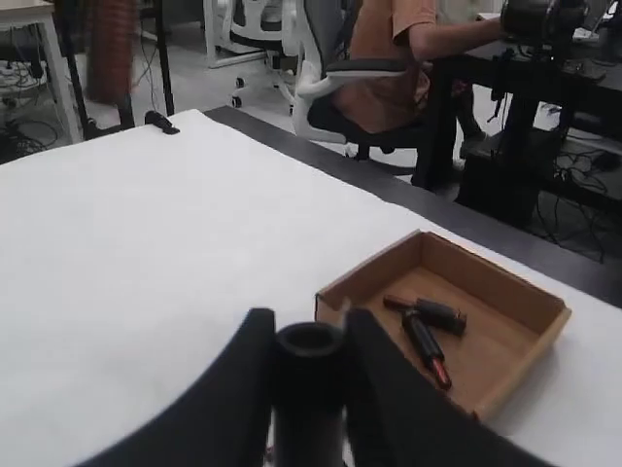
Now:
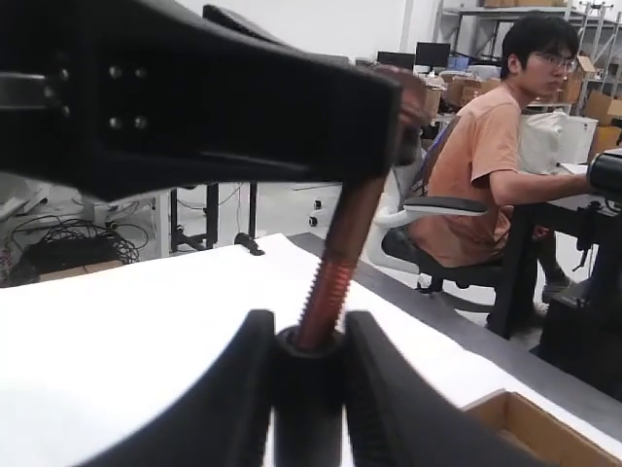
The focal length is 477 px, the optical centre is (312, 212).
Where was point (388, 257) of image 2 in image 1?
[314, 130]
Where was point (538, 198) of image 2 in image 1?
[456, 50]
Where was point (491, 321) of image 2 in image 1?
[414, 181]
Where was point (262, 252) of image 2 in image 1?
[177, 130]
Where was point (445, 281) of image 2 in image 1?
[371, 148]
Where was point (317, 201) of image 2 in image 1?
[238, 79]
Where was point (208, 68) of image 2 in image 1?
out of view
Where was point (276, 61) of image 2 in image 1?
moved
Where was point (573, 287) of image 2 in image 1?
[488, 140]
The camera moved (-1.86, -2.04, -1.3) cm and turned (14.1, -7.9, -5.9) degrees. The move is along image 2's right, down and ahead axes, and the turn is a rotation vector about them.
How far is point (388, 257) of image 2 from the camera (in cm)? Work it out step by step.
In image 1: (314, 130)
Lens distortion: small
Without the rotation = (314, 130) rotated by (-14.1, 7.9, 5.9) degrees = (382, 252)
Shift in x = 382 − 388 = -6 px, too small to triangulate
Depth ≈ 167.9 cm
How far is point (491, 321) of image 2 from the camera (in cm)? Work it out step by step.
In image 1: (414, 181)
Lens distortion: small
Without the rotation = (414, 181) rotated by (-14.1, 7.9, 5.9) degrees = (485, 316)
Shift in x = 485 − 491 = -6 px, too small to triangulate
Depth ≈ 147.2 cm
